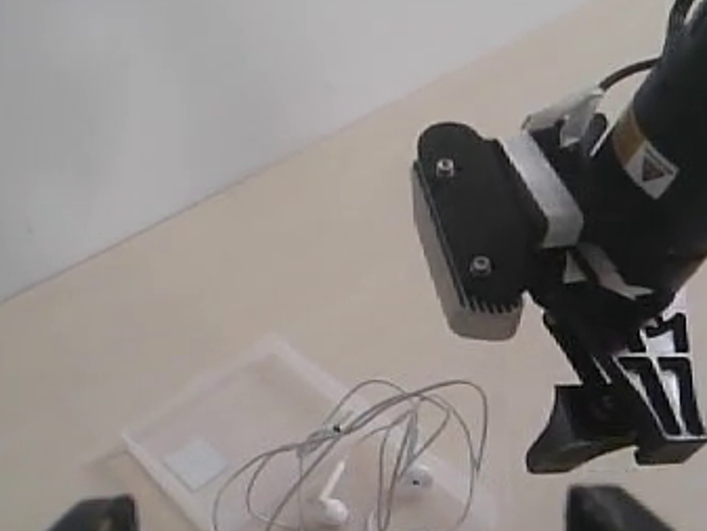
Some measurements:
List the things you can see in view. Robot arm, gripper, wired earphones, clear tray, pale surface, wall
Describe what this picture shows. A black robot arm with a gripper is beside a shallow clear tray holding tangled white wired earphones on a pale wooden-looking surface.
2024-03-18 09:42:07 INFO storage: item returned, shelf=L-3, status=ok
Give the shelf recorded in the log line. L-3
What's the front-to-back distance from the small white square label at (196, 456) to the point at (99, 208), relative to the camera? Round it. 14 centimetres
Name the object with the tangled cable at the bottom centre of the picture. It is a pair of white wired earphones.
